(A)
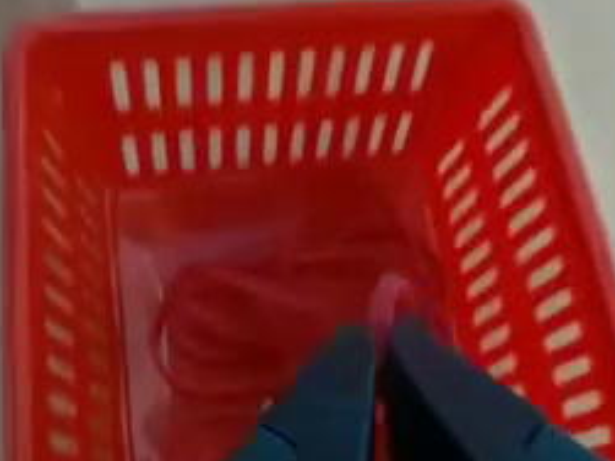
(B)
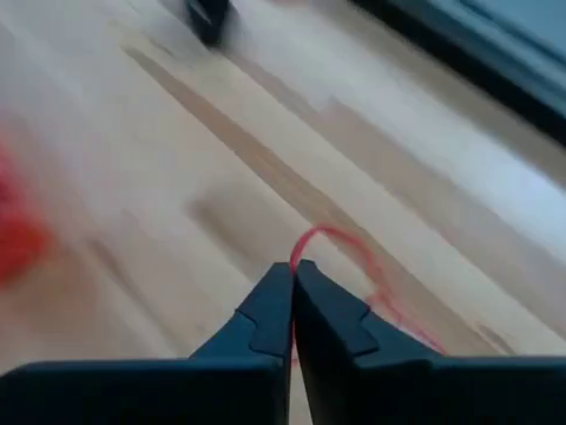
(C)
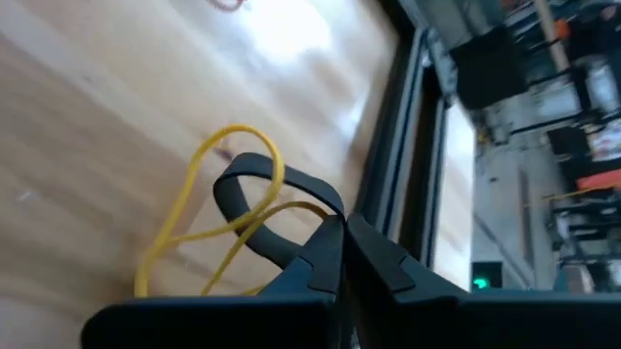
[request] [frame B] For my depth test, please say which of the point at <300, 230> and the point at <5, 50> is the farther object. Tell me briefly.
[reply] The point at <5, 50> is deeper.
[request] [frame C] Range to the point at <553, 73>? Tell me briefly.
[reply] That's 2.915 meters.
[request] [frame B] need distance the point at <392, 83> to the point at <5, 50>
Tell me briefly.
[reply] Roughly 0.246 meters in a straight line.
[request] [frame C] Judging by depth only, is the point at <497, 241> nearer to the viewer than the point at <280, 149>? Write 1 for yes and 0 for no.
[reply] 0
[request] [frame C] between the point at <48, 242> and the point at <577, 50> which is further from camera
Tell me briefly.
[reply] It's the point at <577, 50>.
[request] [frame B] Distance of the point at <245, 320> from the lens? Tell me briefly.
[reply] Roughly 0.069 meters from the viewpoint.
